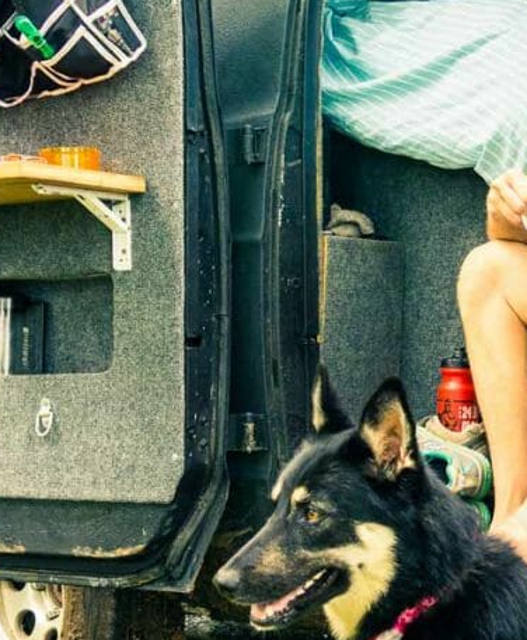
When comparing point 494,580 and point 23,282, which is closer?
point 494,580

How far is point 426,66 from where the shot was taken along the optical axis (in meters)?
4.07

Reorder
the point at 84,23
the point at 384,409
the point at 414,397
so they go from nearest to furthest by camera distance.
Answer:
the point at 384,409 < the point at 84,23 < the point at 414,397

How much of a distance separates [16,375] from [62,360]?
14cm

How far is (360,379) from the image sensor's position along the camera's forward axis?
3.99 metres

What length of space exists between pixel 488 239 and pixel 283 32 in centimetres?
83

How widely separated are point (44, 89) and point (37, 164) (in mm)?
401

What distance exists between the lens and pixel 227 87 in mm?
3803

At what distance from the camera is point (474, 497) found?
372cm

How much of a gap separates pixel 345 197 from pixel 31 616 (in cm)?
163

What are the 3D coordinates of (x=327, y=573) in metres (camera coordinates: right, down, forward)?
(0.12, 0.48, 2.65)

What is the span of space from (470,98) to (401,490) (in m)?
1.69

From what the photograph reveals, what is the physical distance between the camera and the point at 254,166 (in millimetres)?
3662

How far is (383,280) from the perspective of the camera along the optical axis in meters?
4.11

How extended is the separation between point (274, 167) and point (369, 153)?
77cm

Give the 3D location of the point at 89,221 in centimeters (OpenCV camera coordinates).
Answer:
(-45, -25, 375)

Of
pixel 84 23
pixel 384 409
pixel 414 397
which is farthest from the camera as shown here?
pixel 414 397

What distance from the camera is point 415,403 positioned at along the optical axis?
4169mm

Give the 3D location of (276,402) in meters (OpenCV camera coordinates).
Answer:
(0.03, 0.21, 3.57)

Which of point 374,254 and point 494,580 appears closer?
point 494,580

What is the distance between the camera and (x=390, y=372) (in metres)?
4.10

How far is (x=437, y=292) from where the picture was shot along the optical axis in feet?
13.6
